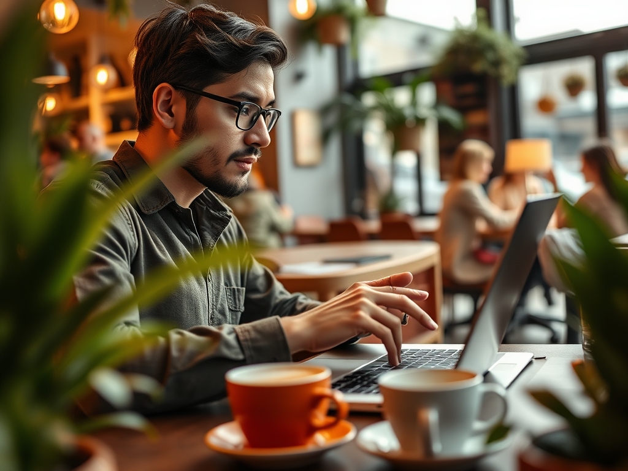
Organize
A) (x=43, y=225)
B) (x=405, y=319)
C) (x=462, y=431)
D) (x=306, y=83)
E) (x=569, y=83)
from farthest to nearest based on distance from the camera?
(x=306, y=83) → (x=569, y=83) → (x=405, y=319) → (x=462, y=431) → (x=43, y=225)

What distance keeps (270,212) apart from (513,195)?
83.1 inches

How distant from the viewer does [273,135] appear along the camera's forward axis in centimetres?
746

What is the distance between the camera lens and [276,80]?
24.5ft

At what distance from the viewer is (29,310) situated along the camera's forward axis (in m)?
0.41

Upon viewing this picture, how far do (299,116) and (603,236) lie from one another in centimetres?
730

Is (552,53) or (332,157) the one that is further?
(332,157)

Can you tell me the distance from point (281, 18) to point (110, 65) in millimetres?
2170

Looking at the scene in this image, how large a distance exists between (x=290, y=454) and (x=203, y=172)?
0.89 metres

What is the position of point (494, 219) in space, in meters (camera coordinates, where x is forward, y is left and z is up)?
(4.64, -1.25, 0.11)

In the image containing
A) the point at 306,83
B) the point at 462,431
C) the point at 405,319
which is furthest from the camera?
the point at 306,83

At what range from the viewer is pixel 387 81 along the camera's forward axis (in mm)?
7703

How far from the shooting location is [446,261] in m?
4.64

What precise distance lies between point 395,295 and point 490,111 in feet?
20.2

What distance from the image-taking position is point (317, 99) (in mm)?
7953

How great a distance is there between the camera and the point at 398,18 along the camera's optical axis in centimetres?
771

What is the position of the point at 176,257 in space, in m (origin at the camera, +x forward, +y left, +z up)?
(1.36, 0.28, -0.04)

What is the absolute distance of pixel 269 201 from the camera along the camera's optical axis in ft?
17.3

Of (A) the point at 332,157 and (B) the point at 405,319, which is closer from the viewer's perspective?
(B) the point at 405,319

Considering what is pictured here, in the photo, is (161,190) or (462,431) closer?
(462,431)

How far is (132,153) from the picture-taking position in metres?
1.40

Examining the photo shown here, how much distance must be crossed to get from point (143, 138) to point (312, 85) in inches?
260

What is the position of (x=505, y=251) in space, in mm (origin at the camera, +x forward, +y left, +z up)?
(840, -240, -20)
